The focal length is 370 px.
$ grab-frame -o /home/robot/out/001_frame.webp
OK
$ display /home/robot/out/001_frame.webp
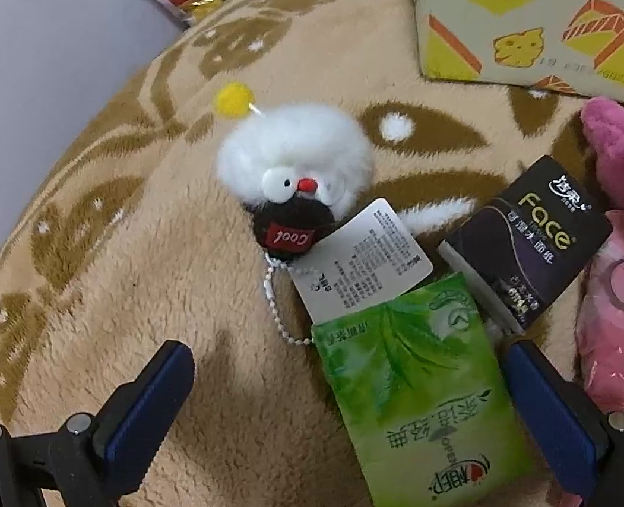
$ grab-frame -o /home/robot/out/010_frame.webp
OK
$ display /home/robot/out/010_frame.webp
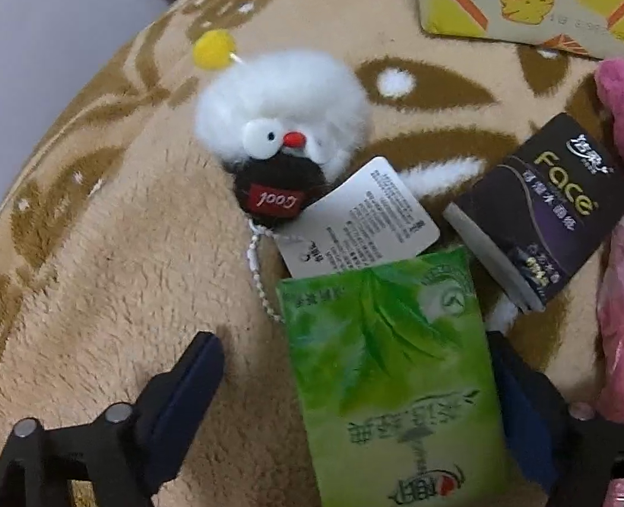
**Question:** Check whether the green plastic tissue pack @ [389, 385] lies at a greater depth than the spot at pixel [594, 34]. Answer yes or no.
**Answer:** no

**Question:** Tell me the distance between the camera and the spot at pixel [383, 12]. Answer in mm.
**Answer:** about 171 millimetres

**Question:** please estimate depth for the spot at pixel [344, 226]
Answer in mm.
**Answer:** about 132 millimetres

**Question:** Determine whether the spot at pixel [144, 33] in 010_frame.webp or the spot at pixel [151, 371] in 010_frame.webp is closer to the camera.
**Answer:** the spot at pixel [151, 371] in 010_frame.webp

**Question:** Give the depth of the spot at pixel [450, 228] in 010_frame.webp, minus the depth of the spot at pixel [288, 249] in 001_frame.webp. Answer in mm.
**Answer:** -24 millimetres

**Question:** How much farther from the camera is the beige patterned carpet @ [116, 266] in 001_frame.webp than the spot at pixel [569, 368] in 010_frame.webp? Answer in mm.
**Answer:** 66 millimetres

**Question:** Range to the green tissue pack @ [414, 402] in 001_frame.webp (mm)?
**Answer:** about 98 millimetres

